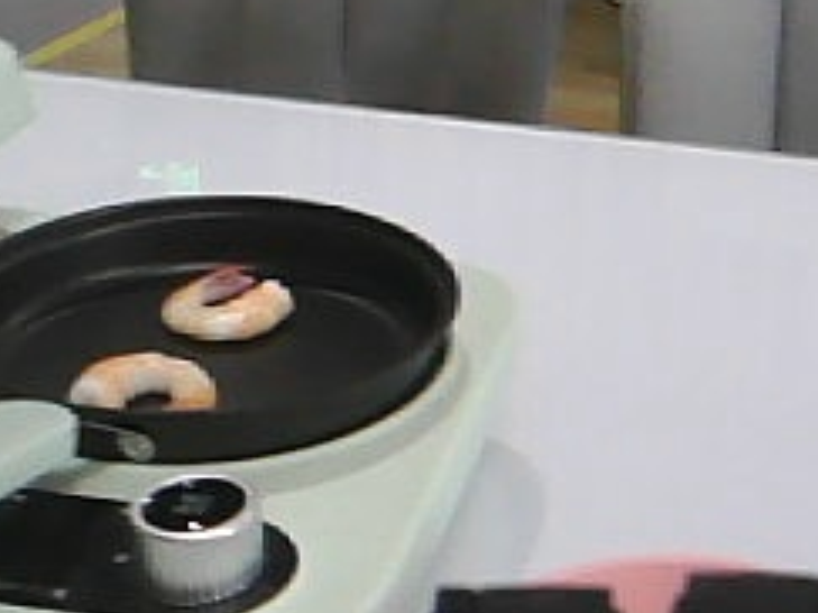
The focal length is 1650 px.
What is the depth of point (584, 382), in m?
0.660
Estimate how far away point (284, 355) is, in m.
0.545
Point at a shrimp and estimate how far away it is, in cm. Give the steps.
Pixel: (227, 308)
Opposite edges: (166, 303), (294, 303)
Apparent span = 294 - 166 = 128 px
Real span ≈ 4.3 cm
Depth = focal length · real span / apparent span = 1650 · 4.3 / 128 = 55.4 cm
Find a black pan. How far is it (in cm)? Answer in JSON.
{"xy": [62, 294], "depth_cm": 56.9}
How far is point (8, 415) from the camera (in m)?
0.427
